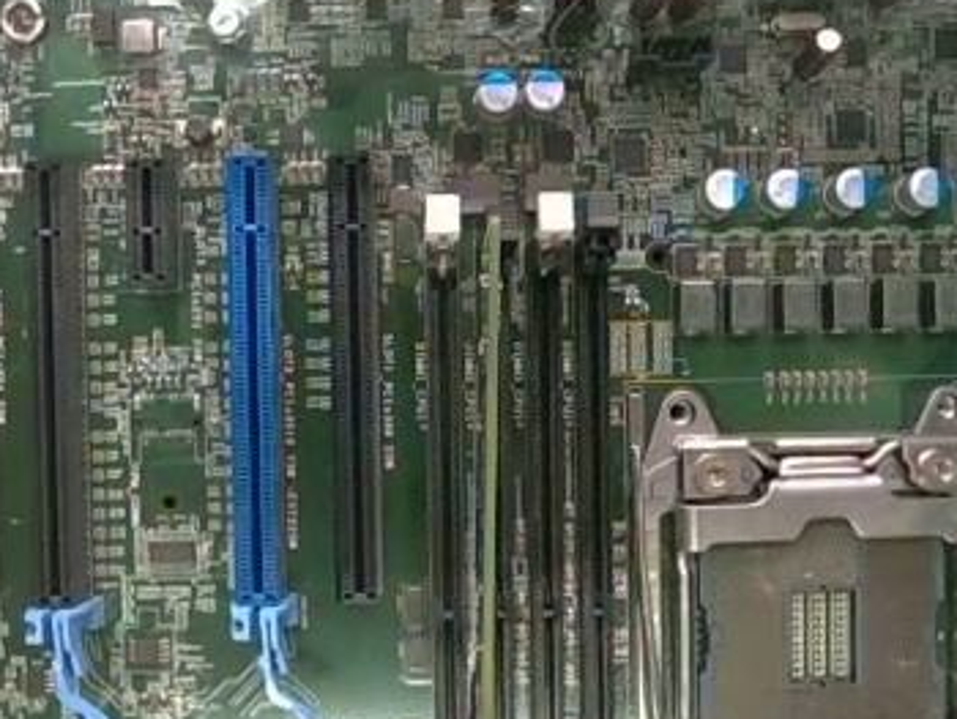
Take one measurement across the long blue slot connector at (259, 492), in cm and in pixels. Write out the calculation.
Real span ≈ 10.9 cm
Endpoints: (237, 154), (274, 705)
Span in pixels = √((274 - 237)² + (705 - 154)²) = 552 px
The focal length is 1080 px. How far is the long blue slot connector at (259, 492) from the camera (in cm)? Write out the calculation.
Distance = focal length · real span / span in pixels = 1080 · 10.9 / 552 = 21.3 cm
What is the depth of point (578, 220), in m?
0.213
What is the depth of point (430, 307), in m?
0.223
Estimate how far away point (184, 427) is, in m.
0.225
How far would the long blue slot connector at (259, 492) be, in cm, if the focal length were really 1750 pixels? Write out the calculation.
Distance = focal length · real span / span in pixels = 1750 · 10.9 / 552 = 34.6 cm
